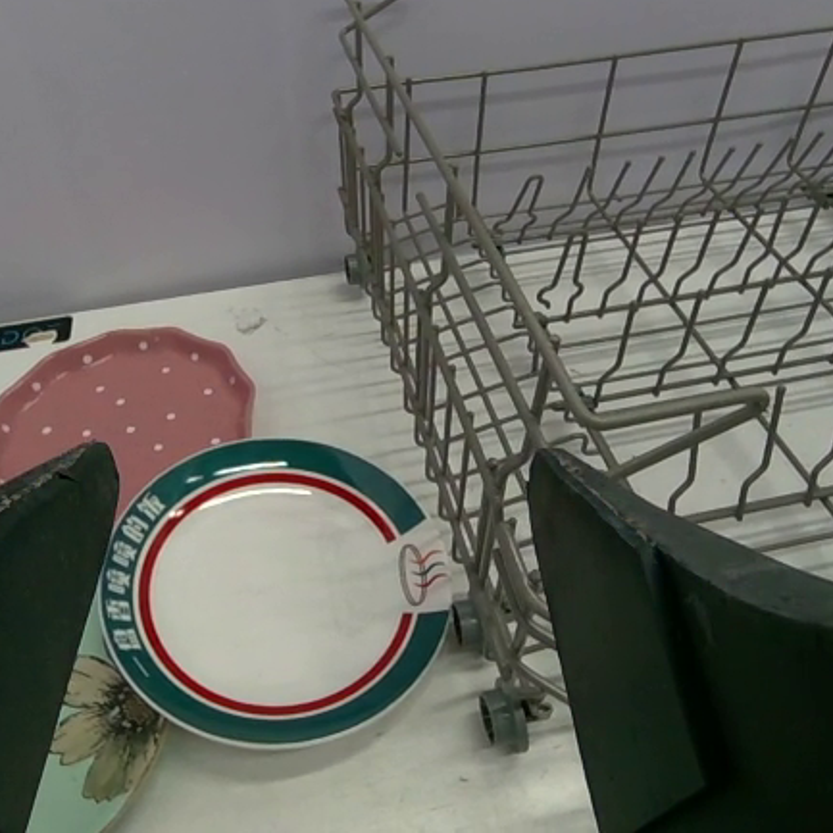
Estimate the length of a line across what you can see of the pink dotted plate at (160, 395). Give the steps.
Physical span ≈ 18.3 cm
Edge pixels: (6, 480), (228, 348)
Span in pixels = sqrt((228 - 6)^2 + (480 - 348)^2) = 258 px
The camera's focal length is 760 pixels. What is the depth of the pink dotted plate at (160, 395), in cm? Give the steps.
Depth = focal length * physical span / span in pixels = 760 * 18.3 / 258 = 53.9 cm
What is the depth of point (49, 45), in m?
0.510
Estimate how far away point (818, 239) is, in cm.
66.3
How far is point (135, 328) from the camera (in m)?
0.639
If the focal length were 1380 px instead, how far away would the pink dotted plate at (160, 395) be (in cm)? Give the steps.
Depth = focal length * physical span / span in pixels = 1380 * 18.3 / 258 = 97.9 cm
